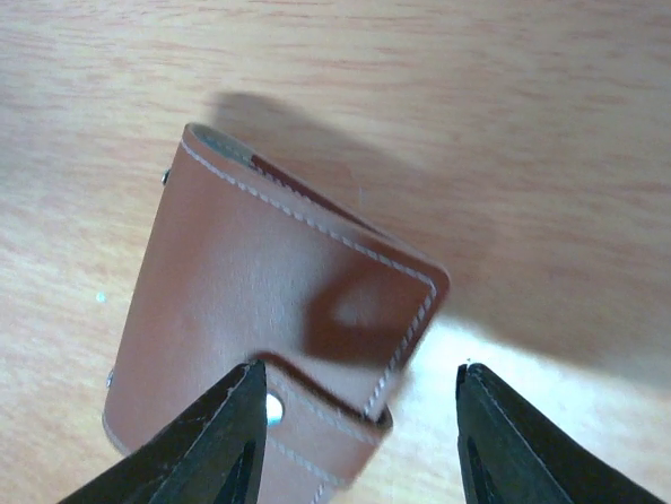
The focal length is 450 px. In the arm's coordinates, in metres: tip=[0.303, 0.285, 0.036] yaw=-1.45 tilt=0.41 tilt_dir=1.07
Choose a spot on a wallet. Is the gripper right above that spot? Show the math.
Wallet: at (260, 269)
Where the gripper would land: (369, 374)
Error right in the image ≈ -0.026 m
Error up in the image ≈ 0.022 m
Image right, in the arm's axes = (cos(yaw), sin(yaw)) = (cos(-1.45), sin(-1.45)) = (0.121, -0.993)
Image up, in the arm's axes = (-sin(yaw), cos(yaw)) = (0.993, 0.121)
Move = error right * image right + error up * image up = -0.026 * (0.121, -0.993) + 0.022 * (0.993, 0.121) = (0.019, 0.028) m
Goal = tip + move = (0.303, 0.285) + (0.019, 0.028) = (0.322, 0.313) m
Length of the move = sqrt(0.019^2 + 0.028^2) = 0.034 m
Lined up (within 0.02 m)? 0.034 >= 0.02, so no
